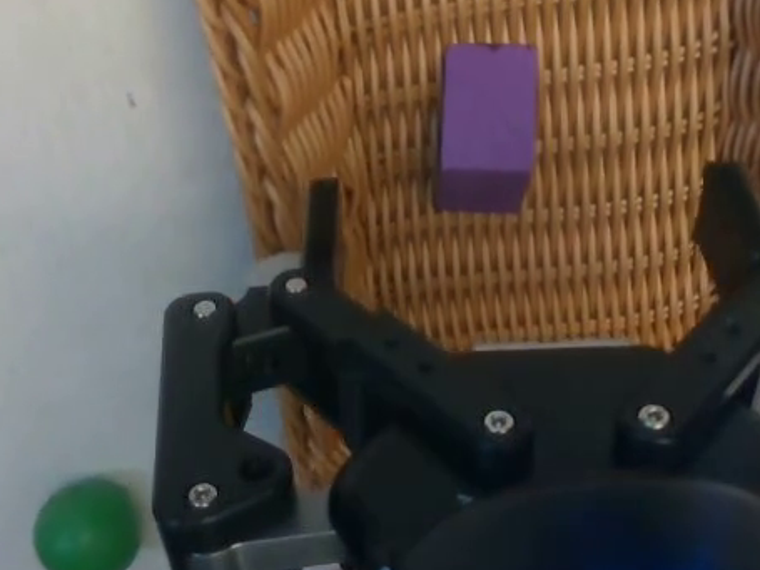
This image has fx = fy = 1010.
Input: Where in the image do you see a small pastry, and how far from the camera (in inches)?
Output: Not found.
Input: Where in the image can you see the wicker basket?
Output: (251, 72)
